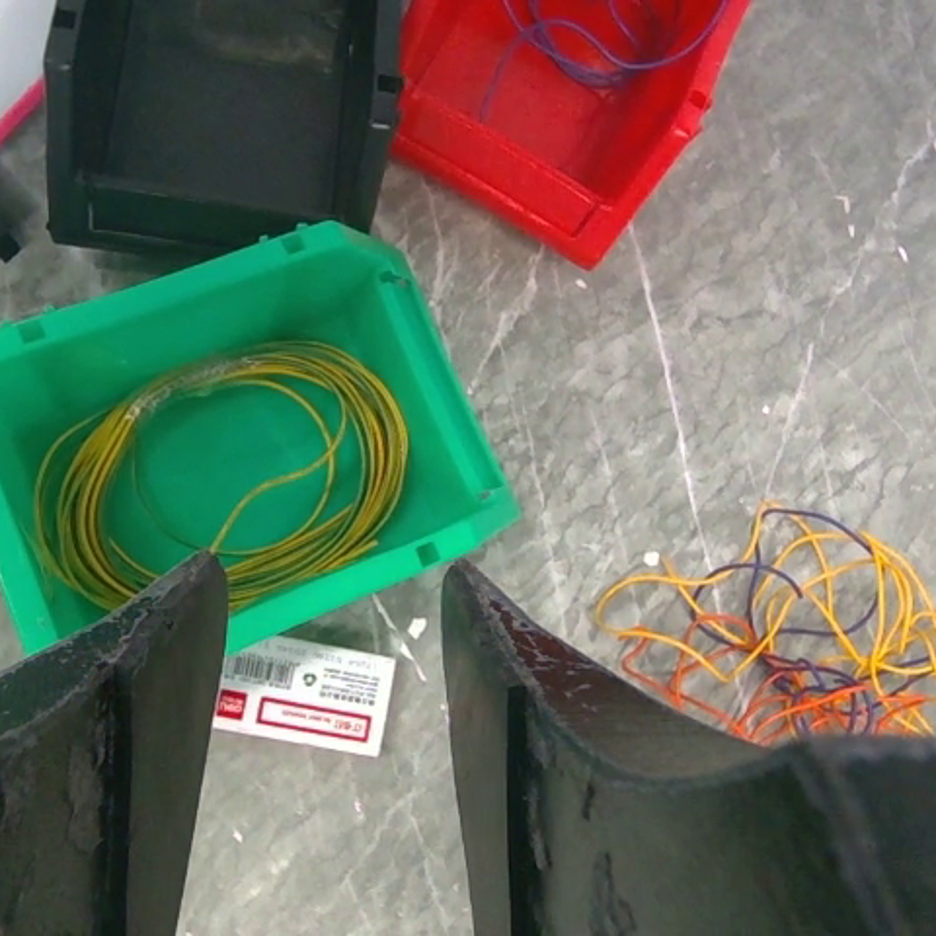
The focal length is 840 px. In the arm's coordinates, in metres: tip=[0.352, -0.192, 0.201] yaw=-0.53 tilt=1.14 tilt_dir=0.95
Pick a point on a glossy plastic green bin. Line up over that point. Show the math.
Glossy plastic green bin: pixel (318, 283)
Spot straight below the gripper: (271, 617)
Offset right in the image ≈ 0.014 m
Offset up in the image ≈ 0.124 m
Image right, in the arm's axes = (cos(yaw), sin(yaw)) = (cos(-0.53), sin(-0.53)) = (0.863, -0.506)
Image up, in the arm's axes = (-sin(yaw), cos(yaw)) = (0.506, 0.863)
Move = offset right × image right + offset up × image up = 0.014 × (0.863, -0.506) + 0.124 × (0.506, 0.863) = (0.075, 0.100) m
Target = tip + move = (0.352, -0.192) + (0.075, 0.100) = (0.427, -0.092) m
Length of the move = √(0.075² + 0.100²) = 0.125 m
Already lined up (within 0.02 m)? 0.125 ≥ 0.02, so no
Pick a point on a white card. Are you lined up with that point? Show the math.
White card: pixel (303, 691)
Spot straight below the gripper: (271, 617)
Offset right in the image ≈ 0.019 m
Offset up in the image ≈ -0.022 m
Image right, in the arm's axes = (cos(yaw), sin(yaw)) = (cos(-0.53), sin(-0.53)) = (0.863, -0.506)
Image up, in the arm's axes = (-sin(yaw), cos(yaw)) = (0.506, 0.863)
Move = offset right × image right + offset up × image up = 0.019 × (0.863, -0.506) + (-0.022) × (0.506, 0.863) = (0.005, -0.029) m
Target = tip + move = (0.352, -0.192) + (0.005, -0.029) = (0.357, -0.221) m
Length of the move = √(0.005² + (-0.029)²) = 0.029 m
Lined up (within 0.02 m)? 0.029 ≥ 0.02, so no
